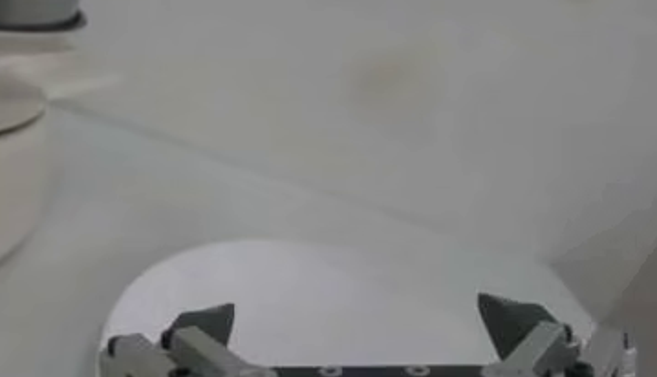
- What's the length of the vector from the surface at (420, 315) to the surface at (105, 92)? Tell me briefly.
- Somewhere around 42.2 cm.
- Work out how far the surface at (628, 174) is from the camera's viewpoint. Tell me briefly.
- Close to 68.1 cm.
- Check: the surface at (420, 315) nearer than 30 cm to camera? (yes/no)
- no
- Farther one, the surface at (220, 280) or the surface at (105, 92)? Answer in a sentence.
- The surface at (105, 92) is further.
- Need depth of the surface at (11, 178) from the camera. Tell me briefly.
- 33.7 cm.
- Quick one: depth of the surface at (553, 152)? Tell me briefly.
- Roughly 67.4 cm from the viewpoint.
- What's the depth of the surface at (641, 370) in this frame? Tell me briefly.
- 75.5 cm or so.
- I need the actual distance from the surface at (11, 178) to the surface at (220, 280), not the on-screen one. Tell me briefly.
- About 14.1 cm apart.
